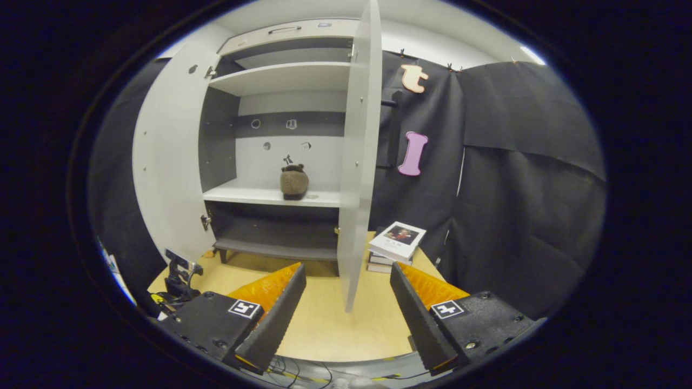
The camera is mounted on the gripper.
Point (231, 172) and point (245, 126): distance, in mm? 236 mm
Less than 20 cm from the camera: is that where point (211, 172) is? no
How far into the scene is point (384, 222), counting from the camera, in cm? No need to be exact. 107 cm
